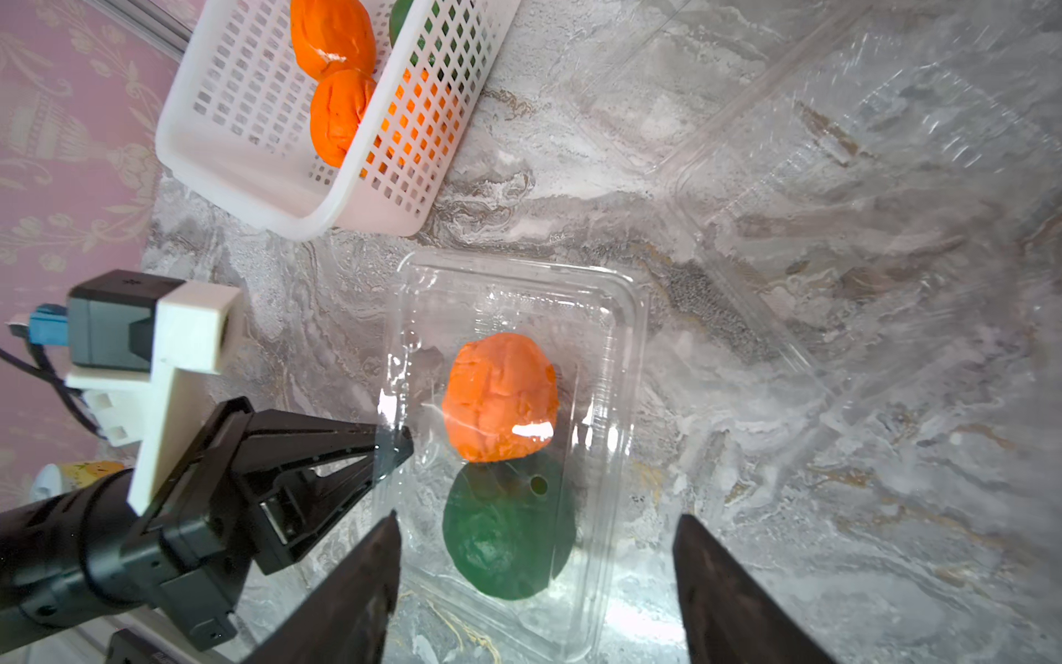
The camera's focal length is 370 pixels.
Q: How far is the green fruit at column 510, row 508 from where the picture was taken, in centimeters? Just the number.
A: 18.8
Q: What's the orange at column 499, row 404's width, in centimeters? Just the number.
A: 6.1
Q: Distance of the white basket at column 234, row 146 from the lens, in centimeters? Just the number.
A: 36.0
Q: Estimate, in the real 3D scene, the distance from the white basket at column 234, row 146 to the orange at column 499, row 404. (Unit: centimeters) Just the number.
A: 37.8
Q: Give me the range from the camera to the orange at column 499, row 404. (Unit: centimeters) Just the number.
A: 18.6
